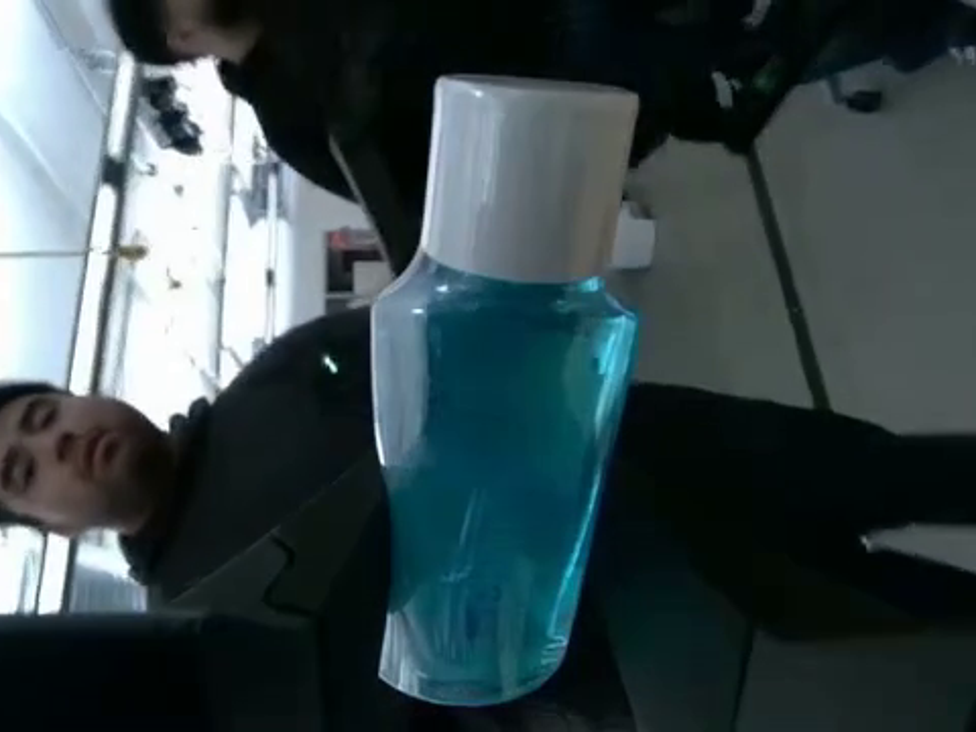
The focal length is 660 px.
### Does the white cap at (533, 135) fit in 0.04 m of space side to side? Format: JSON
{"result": true}

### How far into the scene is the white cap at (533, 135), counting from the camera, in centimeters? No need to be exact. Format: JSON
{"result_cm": 7}

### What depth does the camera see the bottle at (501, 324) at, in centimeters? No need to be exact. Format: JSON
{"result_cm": 7}

